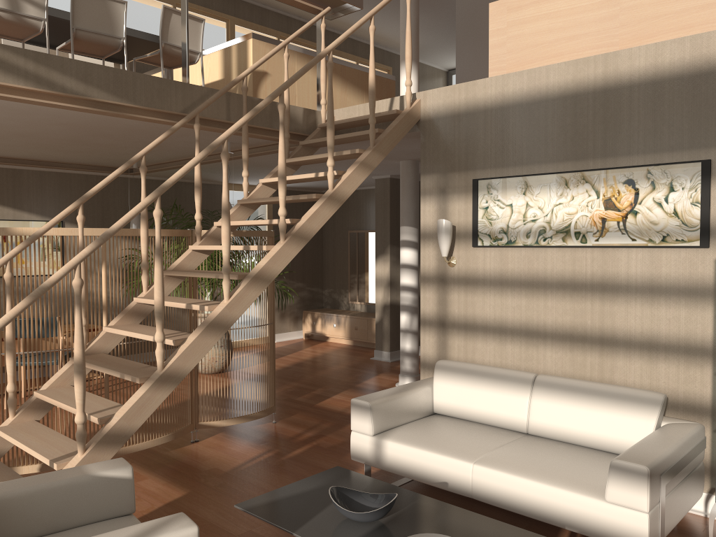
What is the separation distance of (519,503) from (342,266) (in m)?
7.17

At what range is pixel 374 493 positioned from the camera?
2877 millimetres

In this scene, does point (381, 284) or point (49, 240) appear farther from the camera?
point (381, 284)

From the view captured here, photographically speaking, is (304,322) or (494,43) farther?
(304,322)

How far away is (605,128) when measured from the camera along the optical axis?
12.6 feet

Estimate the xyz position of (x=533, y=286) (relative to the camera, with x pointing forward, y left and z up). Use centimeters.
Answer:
(419, -119, -12)

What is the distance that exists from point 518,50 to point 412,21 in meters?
2.32

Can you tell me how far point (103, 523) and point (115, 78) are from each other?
9.30 feet

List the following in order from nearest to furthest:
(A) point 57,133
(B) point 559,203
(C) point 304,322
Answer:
1. (B) point 559,203
2. (A) point 57,133
3. (C) point 304,322

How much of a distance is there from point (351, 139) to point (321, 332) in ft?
17.1

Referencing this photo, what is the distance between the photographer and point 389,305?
8015mm

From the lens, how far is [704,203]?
3449 mm

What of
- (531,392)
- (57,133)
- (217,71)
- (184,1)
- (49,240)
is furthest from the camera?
(49,240)

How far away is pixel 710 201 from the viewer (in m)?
3.44

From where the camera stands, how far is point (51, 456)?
301 centimetres

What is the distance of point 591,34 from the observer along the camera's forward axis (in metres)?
4.06

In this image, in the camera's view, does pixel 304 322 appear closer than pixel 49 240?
No

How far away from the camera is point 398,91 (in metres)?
11.7

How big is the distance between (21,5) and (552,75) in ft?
12.5

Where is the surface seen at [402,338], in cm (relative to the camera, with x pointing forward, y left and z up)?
(660, -47, -74)

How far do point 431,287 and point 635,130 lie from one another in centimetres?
180

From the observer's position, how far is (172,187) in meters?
8.28

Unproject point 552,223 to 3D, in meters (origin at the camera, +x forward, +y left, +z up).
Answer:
(4.07, -1.28, 0.30)
